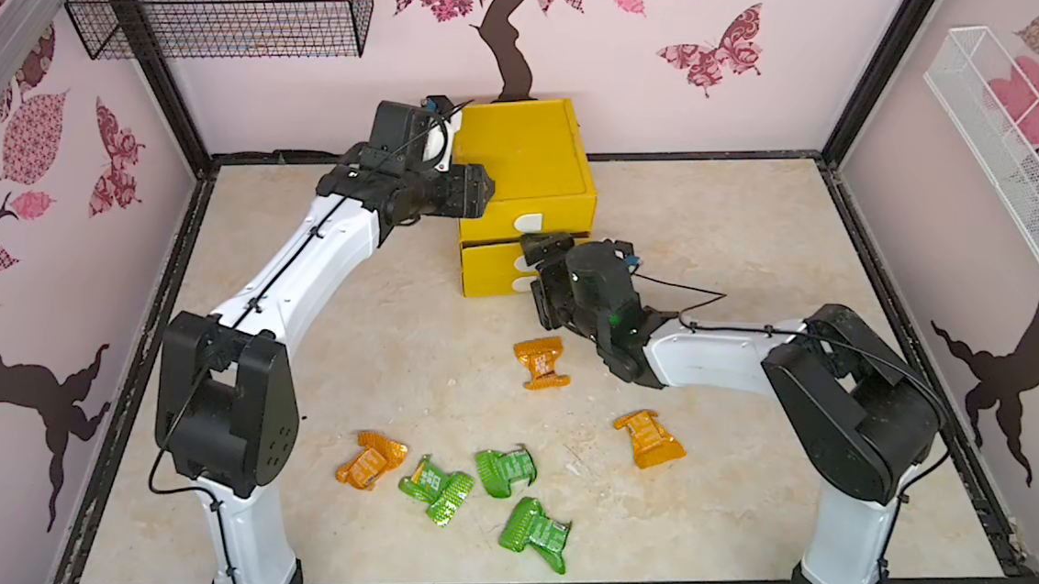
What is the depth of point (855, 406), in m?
0.502
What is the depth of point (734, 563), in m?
0.800
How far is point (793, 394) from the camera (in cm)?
51.2
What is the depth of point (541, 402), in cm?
93.3
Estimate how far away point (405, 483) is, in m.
0.855
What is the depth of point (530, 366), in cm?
96.1
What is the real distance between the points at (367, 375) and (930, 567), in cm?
75.0
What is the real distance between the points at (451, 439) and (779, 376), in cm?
51.0
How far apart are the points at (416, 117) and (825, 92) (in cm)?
83.8
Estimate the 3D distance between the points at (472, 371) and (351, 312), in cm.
21.5
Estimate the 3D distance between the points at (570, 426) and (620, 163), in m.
0.534
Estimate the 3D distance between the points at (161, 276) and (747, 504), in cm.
96.6
